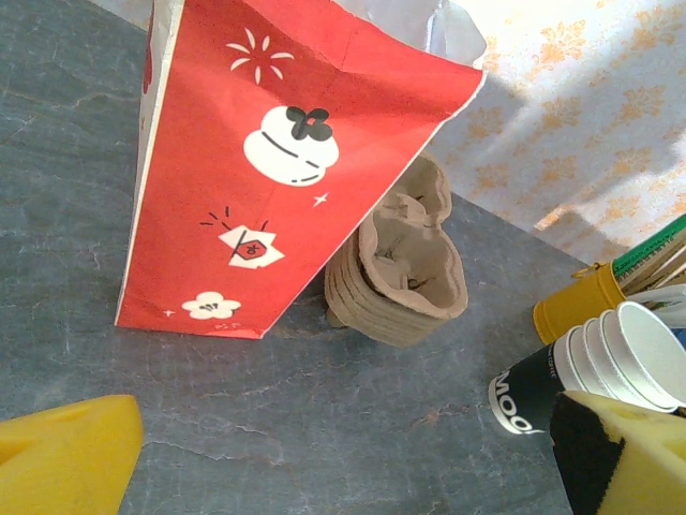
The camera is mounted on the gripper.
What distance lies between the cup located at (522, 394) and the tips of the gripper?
36.6 centimetres
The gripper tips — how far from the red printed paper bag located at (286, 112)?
11.8 centimetres
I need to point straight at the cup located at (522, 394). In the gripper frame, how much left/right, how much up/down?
right by 17.2 centimetres, down by 21.9 centimetres
